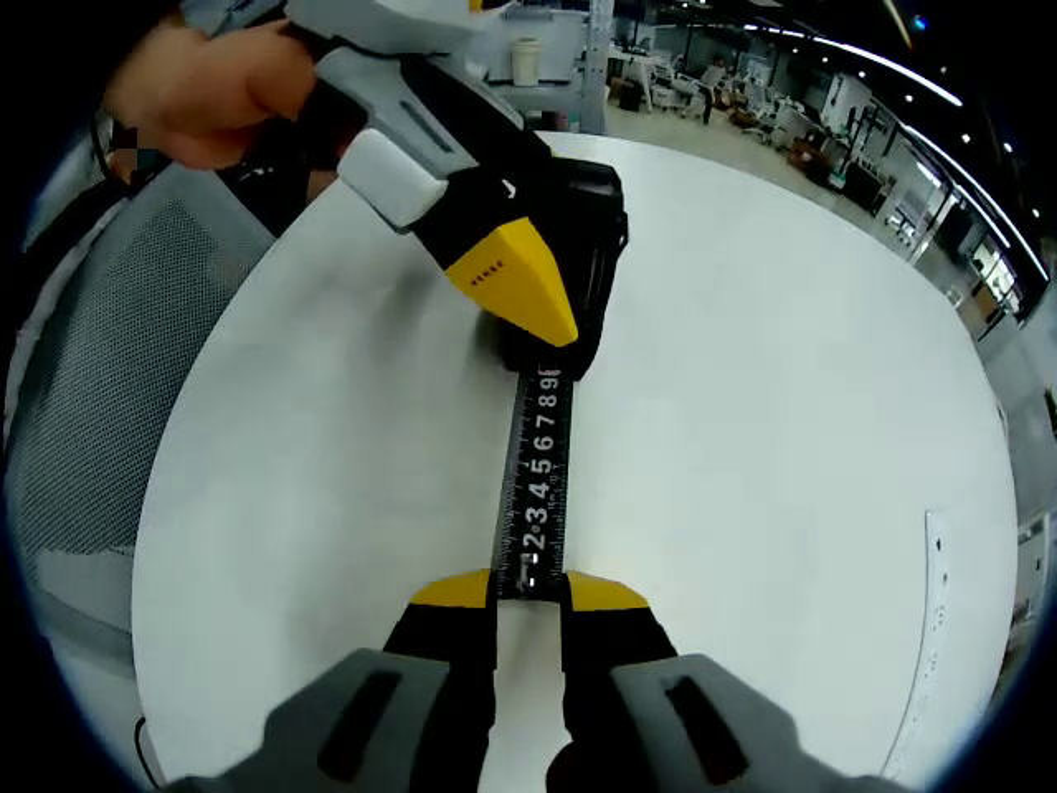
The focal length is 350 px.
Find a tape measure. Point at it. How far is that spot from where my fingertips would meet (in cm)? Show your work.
Where the fingertips would meet: at (546, 567), depth ≈ 12.5 cm
Tape measure: at (530, 532), depth ≈ 12.0 cm
Ahead = object depth − fingertip depth = 12.0 − 12.5 = -0.5 cm
Right of the fingertips ≈ -0.6 cm
Down from the fingertips ≈ -1.7 cm
Total distance = √(ahead² + right² + down²) = √((-0.5)² + (-0.6)² + (-1.7)²) = 1.9 cm
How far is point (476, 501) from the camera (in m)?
0.140
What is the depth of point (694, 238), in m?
0.234
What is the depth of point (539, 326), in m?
0.116
